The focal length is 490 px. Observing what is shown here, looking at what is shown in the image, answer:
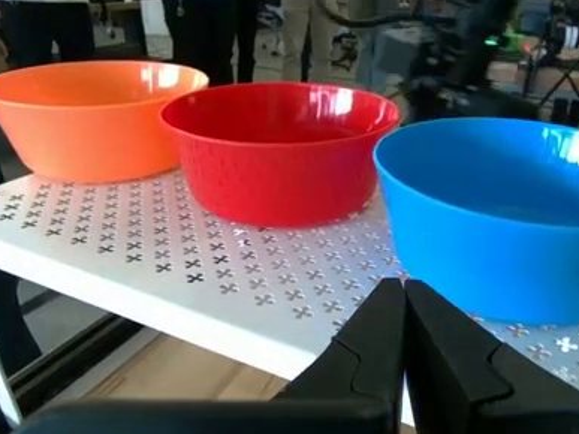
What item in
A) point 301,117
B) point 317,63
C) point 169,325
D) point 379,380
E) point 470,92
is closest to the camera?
point 379,380

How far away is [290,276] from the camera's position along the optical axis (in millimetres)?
203

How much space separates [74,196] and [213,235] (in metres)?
0.092

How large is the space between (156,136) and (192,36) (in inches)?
112.40

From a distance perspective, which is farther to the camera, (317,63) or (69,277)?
(317,63)

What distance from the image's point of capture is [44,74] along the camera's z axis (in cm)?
33.2

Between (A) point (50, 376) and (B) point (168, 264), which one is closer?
(B) point (168, 264)

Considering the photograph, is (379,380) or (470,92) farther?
(470,92)

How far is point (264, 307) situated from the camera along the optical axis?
18.5 centimetres

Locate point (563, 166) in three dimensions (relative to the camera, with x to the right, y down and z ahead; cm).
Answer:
(13.3, -2.5, 21.9)

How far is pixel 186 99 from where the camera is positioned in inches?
11.00

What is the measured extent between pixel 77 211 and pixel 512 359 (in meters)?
0.241

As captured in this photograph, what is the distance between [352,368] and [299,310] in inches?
4.65

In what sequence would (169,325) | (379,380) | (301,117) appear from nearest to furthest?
(379,380) → (169,325) → (301,117)

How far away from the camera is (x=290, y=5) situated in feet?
10.834

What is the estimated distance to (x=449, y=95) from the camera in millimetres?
440

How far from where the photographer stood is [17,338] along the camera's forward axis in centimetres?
115.1

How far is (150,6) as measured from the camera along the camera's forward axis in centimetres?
349.9

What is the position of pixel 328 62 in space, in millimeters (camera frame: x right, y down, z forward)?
(284, -1099, 3447)

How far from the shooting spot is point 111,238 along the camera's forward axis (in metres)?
0.236

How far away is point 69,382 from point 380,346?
360mm

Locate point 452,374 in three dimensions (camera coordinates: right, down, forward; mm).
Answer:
(23, 23, 66)

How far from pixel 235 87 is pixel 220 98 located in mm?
13
